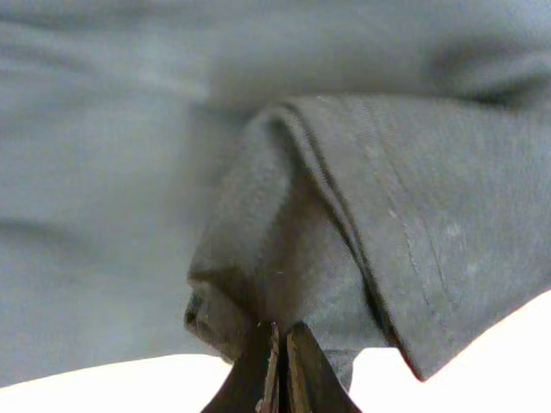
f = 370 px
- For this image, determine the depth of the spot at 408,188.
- 6.4 inches
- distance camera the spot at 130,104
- 6.4 inches
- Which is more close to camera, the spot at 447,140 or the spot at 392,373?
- the spot at 447,140
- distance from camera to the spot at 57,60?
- 6.2 inches
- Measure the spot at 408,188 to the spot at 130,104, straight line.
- 5.0 inches
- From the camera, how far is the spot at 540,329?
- 7.1 inches
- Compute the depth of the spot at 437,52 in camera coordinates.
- 6.2 inches
